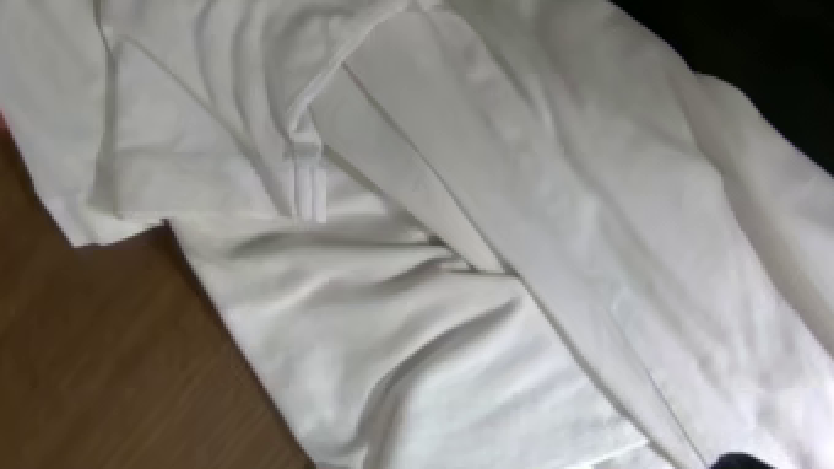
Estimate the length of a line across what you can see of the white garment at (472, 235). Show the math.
True size ≈ 19.9 cm
Edges: (307, 448), (636, 25)
Size in the image = √((636 - 307)² + (448 - 25)²) = 536 px
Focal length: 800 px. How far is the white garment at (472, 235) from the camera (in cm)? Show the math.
Distance = focal length × true size / size in the image = 800 × 19.9 / 536 = 29.7 cm
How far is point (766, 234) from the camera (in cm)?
28.9
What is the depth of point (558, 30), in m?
0.295
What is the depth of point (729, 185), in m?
0.287
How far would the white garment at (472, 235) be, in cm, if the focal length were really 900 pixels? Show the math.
Distance = focal length × true size / size in the image = 900 × 19.9 / 536 = 33.4 cm
